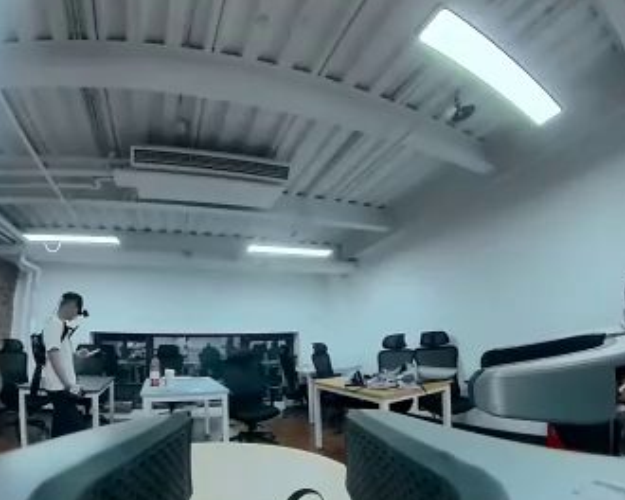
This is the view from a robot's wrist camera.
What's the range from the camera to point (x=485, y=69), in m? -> 1.26
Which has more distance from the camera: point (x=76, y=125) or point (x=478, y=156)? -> point (x=478, y=156)
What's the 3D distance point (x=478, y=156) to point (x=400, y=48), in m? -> 1.38
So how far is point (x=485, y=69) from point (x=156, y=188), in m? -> 2.69
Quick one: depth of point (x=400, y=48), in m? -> 1.76
